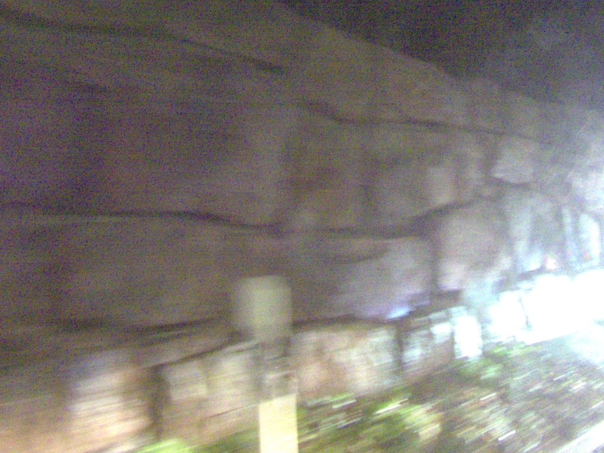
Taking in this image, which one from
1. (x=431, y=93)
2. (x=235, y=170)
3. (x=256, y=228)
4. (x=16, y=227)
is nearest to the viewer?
(x=16, y=227)

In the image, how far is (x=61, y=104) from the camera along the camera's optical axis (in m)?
2.29

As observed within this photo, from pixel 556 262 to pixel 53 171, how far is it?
4586 mm

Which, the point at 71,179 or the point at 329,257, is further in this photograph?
the point at 329,257

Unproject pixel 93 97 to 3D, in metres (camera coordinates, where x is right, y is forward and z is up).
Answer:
(-0.97, 2.41, 0.58)

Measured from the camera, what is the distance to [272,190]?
292cm

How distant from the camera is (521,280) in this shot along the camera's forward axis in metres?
4.51

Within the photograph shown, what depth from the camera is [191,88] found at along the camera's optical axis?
2597mm

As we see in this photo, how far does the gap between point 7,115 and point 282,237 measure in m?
1.45

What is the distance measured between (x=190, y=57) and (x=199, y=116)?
0.96 feet

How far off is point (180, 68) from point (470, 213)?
258 cm

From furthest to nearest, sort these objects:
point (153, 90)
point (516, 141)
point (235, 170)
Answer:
1. point (516, 141)
2. point (235, 170)
3. point (153, 90)

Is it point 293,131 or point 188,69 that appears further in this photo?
point 293,131

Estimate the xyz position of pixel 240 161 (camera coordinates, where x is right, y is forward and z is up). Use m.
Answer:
(-0.33, 2.76, 0.34)

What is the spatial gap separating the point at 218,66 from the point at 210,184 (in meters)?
0.61

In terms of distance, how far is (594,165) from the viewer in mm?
5926

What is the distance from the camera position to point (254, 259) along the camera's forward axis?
2802 millimetres

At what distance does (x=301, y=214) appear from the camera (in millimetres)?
3079

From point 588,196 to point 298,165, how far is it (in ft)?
13.1

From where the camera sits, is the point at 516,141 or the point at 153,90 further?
the point at 516,141

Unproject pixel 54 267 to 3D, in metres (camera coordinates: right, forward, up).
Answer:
(-1.07, 2.27, -0.17)

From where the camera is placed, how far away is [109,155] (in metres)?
2.44

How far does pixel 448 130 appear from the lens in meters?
3.88
